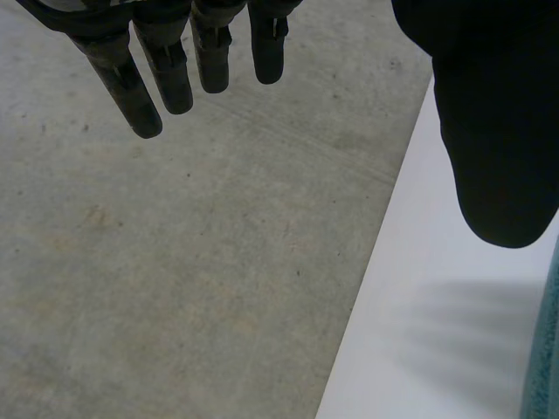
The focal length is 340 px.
| viewer distance to the surface at (25,206) | 49.3 cm. |
| 3D distance between the surface at (291,224) and the surface at (273,251) | 5.1 cm. |
| range the surface at (359,373) to the surface at (300,157) | 33.4 cm. |
| depth at the surface at (300,157) | 57.1 cm. |
| foreground pick, the surface at (291,224) vs the surface at (359,373) | The surface at (359,373). |
| the surface at (146,313) depth from viewpoint | 49.2 cm. |
